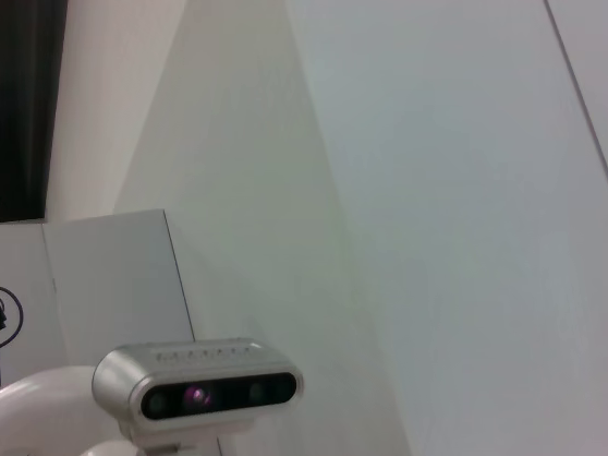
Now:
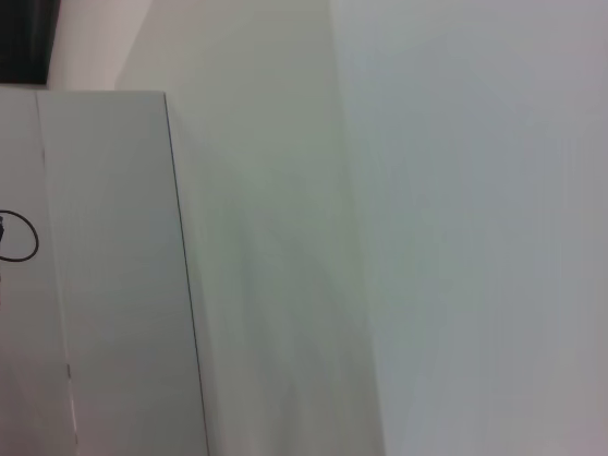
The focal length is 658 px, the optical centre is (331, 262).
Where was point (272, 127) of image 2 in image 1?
[271, 225]
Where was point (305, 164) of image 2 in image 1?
[306, 254]
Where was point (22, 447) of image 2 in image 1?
out of view
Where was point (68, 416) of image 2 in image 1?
out of view
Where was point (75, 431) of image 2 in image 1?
out of view
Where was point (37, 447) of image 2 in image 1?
out of view
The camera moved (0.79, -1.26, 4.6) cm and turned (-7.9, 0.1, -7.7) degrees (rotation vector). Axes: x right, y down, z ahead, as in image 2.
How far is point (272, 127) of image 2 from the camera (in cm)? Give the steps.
Match in image 1: (271, 225)
Lens distortion: small
Corrected for the turn = (271, 225) rotated by (7.9, -0.1, 7.7) degrees = (281, 125)
Shift in x = 281 - 272 = 9 px, too small to triangulate
Estimated depth ≈ 99.2 cm
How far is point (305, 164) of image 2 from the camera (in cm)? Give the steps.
Match in image 1: (306, 254)
Lens distortion: small
Corrected for the turn = (306, 254) rotated by (7.9, -0.1, 7.7) degrees = (312, 159)
Shift in x = 312 - 305 = 7 px, too small to triangulate
Estimated depth ≈ 90.6 cm
